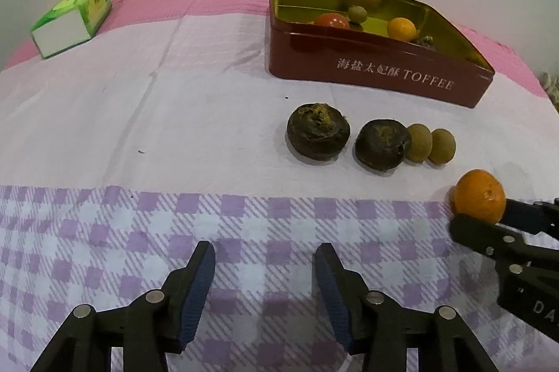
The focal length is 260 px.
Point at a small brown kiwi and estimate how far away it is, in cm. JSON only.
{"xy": [443, 152], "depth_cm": 14.6}
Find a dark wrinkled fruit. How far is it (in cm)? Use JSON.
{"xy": [319, 131], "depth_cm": 14.1}
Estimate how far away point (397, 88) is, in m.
0.195
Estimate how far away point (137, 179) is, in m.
0.144
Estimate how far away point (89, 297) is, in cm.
10.5
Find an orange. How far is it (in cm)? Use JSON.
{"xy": [402, 29], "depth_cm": 22.5}
